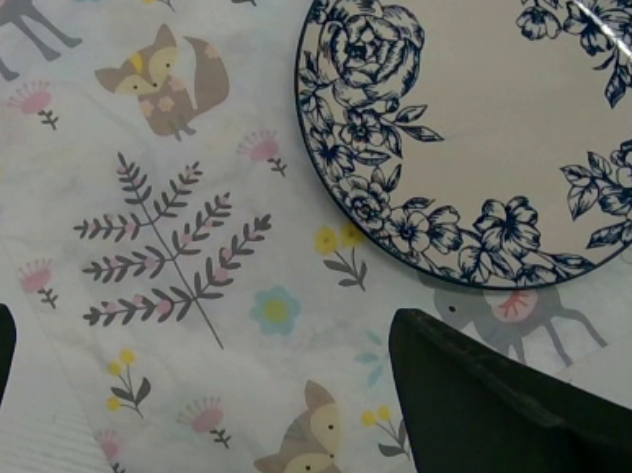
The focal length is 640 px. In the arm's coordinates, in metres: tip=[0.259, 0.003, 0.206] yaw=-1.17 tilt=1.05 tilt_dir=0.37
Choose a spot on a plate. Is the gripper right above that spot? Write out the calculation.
Plate: at (490, 77)
Where the gripper would land: (195, 337)
Gap right in the image ≈ 0.164 m
Gap up in the image ≈ 0.146 m
Image right, in the arm's axes = (cos(yaw), sin(yaw)) = (cos(-1.17), sin(-1.17)) = (0.390, -0.921)
Image up, in the arm's axes = (-sin(yaw), cos(yaw)) = (0.921, 0.390)
Move = gap right · image right + gap up · image up = 0.164 · (0.390, -0.921) + 0.146 · (0.921, 0.390) = (0.198, -0.094) m
Goal = tip + move = (0.259, 0.003) + (0.198, -0.094) = (0.457, -0.091) m
Length of the move = √(0.198² + (-0.094)²) = 0.219 m
Lined up (within 0.02 m)? 0.219 ≥ 0.02, so no
